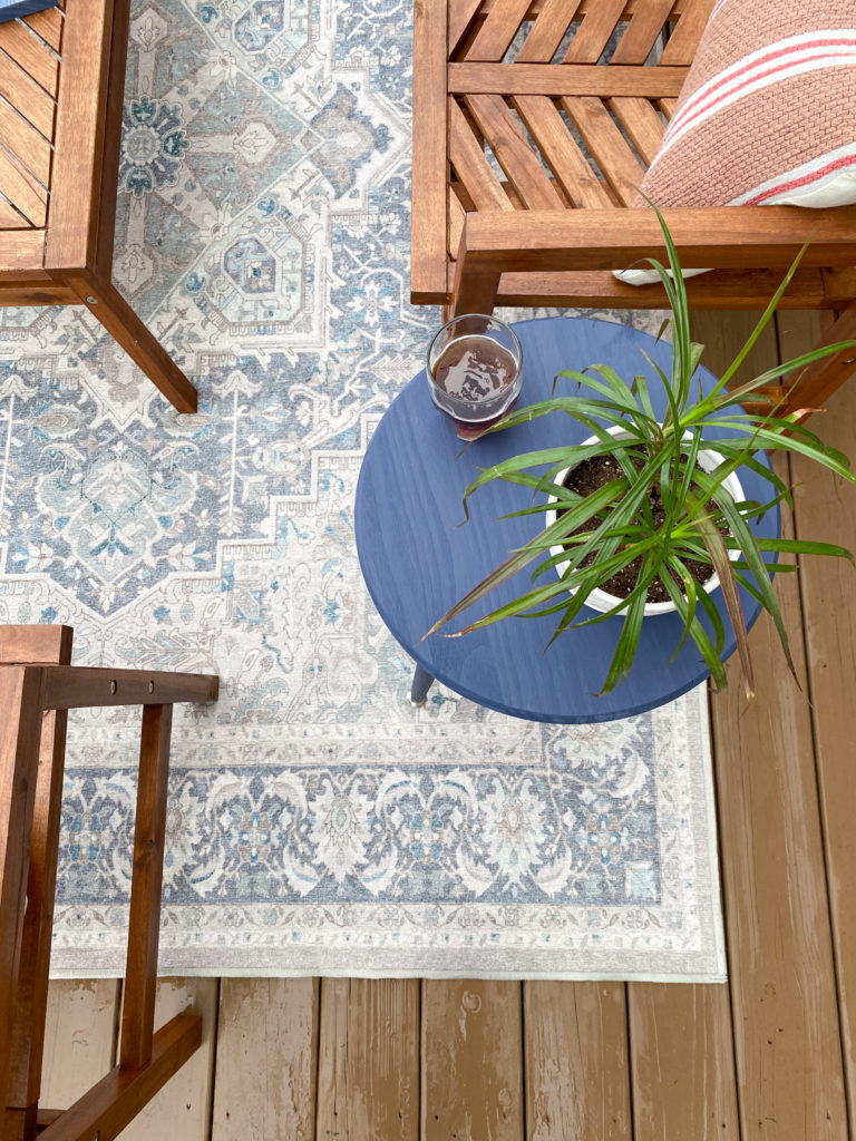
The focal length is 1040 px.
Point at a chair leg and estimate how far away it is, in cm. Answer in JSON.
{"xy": [146, 890], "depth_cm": 122.9}
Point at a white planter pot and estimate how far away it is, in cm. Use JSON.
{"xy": [611, 600], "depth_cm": 94.3}
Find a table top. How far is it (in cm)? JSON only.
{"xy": [472, 551], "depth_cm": 104.6}
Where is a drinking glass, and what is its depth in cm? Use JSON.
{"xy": [474, 372], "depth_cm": 102.5}
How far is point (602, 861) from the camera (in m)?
1.368
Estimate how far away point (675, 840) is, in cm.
137.3
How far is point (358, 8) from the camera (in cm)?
160.9
